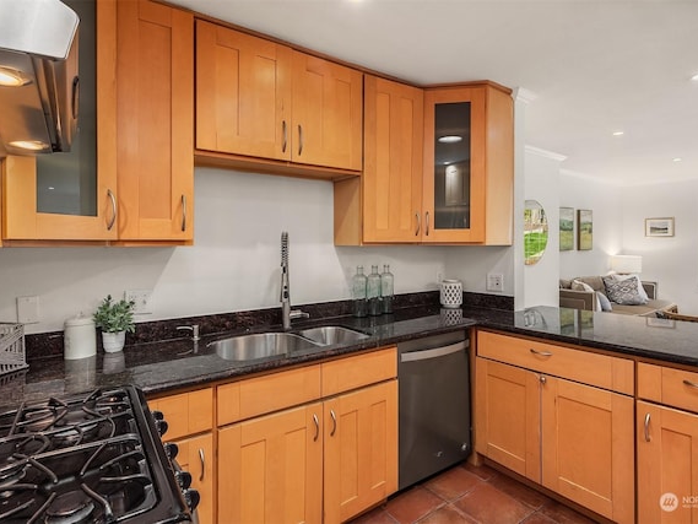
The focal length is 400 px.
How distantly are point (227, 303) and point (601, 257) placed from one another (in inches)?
256

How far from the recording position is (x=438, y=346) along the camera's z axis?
212 cm

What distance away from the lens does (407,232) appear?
2443mm

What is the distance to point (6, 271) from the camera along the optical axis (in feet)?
5.23

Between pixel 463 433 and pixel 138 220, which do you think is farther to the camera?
pixel 463 433

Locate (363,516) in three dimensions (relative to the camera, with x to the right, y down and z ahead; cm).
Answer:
(7, 125, 194)

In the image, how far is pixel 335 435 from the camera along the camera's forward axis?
175 cm

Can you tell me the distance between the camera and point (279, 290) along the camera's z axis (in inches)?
89.6

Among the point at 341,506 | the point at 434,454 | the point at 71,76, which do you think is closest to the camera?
the point at 71,76

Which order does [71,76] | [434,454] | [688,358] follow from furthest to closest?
[434,454] > [688,358] > [71,76]

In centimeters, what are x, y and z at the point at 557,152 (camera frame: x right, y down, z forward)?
(227, -119, 425)

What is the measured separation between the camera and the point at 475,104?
2.45 metres

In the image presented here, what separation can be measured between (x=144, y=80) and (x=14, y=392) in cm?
120

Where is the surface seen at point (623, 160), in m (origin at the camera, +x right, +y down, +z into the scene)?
(3.34, -1.23, 4.73)

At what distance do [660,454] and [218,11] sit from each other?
103 inches

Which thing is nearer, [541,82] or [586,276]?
[541,82]

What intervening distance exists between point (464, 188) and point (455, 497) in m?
1.77

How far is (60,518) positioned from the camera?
0.66 m

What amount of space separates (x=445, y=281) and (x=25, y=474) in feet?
8.16

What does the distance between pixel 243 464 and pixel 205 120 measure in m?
1.42

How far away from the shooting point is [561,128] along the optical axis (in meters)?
3.33

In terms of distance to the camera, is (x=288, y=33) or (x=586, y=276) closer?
(x=288, y=33)

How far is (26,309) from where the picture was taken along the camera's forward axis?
1.62 metres
